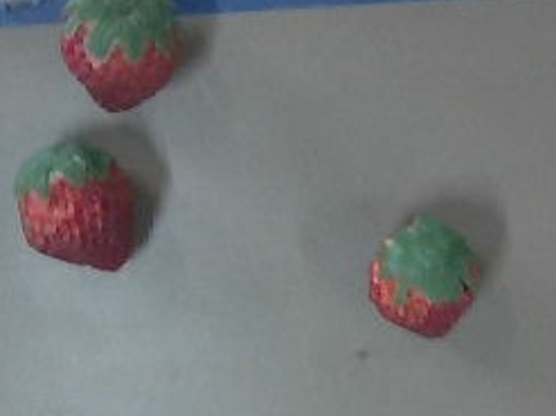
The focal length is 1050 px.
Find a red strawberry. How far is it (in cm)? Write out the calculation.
Position in the image: (75, 190)
Edges: (73, 145), (73, 261)
Span in the image = 261 - 145 = 116 px
Real span ≈ 3.2 cm
Distance from the camera = focal length · real span / span in the image = 1050 · 3.2 / 116 = 29.0 cm
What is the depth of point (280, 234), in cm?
31.5
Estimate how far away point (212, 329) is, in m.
0.322
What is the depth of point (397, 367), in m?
0.325
